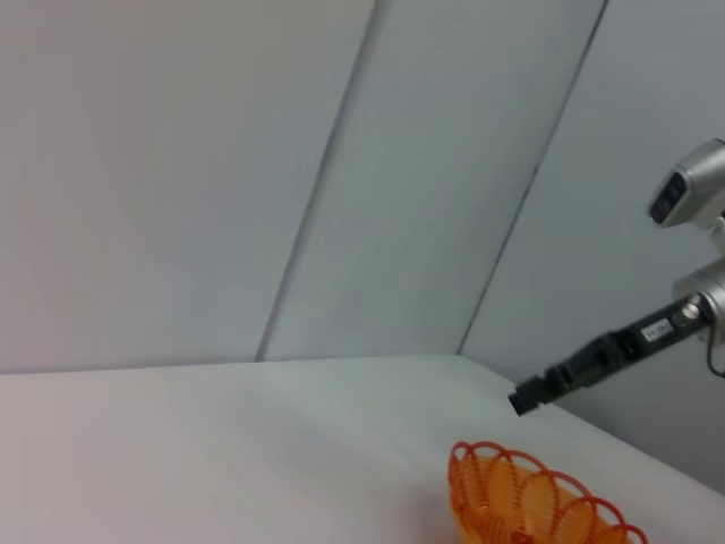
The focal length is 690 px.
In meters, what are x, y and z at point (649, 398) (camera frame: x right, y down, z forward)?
(0.350, 0.147, 0.829)

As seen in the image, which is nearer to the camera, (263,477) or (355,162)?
(263,477)

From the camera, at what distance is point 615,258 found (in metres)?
0.845

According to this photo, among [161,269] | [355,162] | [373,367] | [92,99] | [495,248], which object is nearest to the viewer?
[92,99]

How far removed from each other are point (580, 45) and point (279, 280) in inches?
19.35

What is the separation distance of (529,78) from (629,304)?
29.6 centimetres

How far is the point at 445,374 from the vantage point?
0.816 m

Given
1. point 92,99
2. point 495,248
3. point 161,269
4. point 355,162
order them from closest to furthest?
point 92,99 < point 161,269 < point 355,162 < point 495,248

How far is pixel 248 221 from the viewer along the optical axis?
1.760 ft

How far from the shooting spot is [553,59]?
79.0 centimetres

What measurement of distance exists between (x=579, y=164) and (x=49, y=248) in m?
0.653

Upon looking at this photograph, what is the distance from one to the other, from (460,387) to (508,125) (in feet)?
0.987

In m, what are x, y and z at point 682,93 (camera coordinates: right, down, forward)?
(0.377, -0.210, 0.804)

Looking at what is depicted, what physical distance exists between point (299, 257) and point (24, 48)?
0.287 m

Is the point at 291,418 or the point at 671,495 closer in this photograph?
the point at 291,418

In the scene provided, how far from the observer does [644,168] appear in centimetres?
82.7

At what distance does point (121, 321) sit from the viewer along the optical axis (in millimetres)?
487

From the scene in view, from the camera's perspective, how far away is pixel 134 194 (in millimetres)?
450

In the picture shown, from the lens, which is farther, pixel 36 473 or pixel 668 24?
pixel 668 24

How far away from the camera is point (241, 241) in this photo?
0.541 meters

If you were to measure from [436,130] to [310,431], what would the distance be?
322mm

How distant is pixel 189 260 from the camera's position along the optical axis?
50.9 cm

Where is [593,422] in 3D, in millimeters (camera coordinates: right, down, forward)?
(295, 182, 863)
